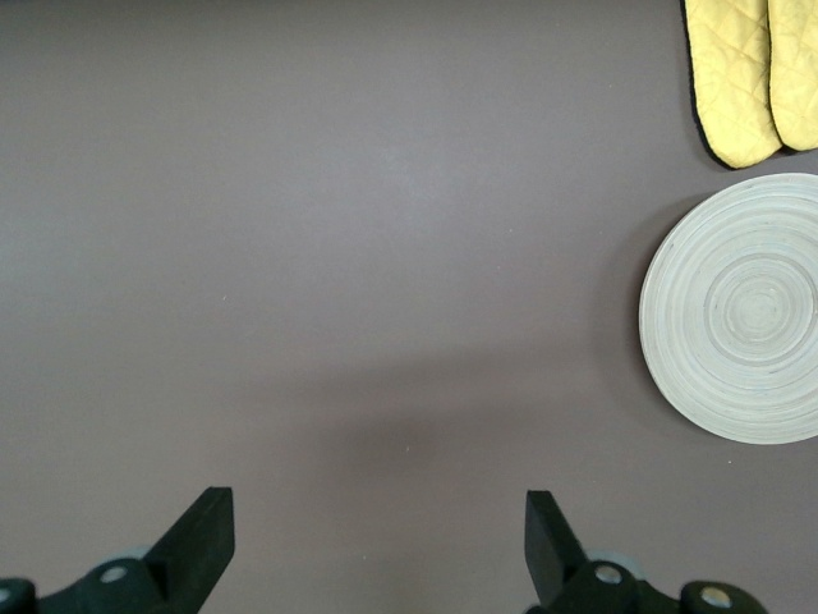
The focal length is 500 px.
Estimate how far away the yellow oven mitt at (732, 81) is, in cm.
54.0
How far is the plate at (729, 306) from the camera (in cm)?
56.4
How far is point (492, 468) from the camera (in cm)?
58.5
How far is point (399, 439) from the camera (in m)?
0.581
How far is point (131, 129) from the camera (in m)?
0.545
